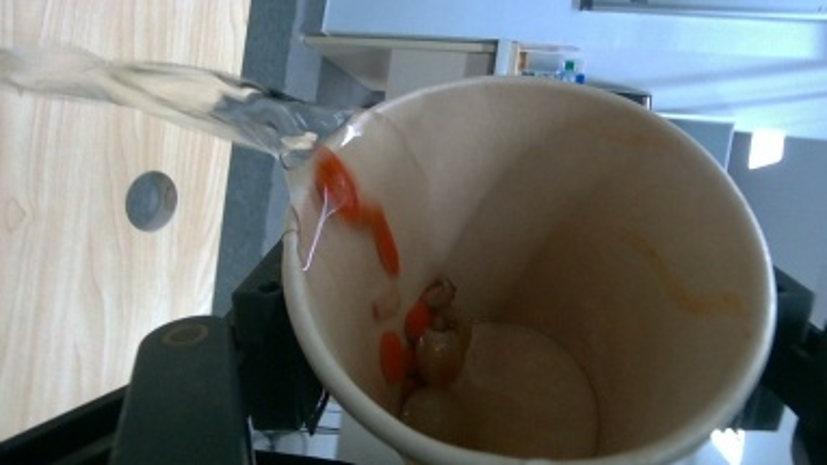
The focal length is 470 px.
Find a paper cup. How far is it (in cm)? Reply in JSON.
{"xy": [553, 197], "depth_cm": 11.9}
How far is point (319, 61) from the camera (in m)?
1.68
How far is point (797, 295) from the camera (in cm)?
6.9
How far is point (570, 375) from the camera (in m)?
0.14
